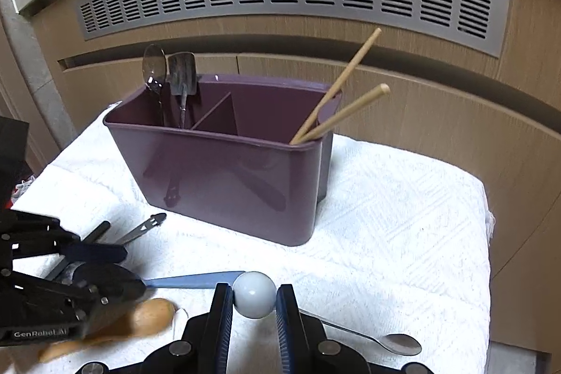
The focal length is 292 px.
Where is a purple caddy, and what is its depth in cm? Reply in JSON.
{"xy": [228, 175], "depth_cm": 19.6}
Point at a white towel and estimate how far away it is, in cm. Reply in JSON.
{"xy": [398, 226], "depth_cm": 23.3}
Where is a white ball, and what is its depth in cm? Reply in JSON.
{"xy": [254, 293], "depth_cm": 11.4}
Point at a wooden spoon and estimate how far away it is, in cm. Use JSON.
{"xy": [119, 328], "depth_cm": 18.9}
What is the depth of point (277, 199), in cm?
19.5
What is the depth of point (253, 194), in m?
0.202
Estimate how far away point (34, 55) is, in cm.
42.3
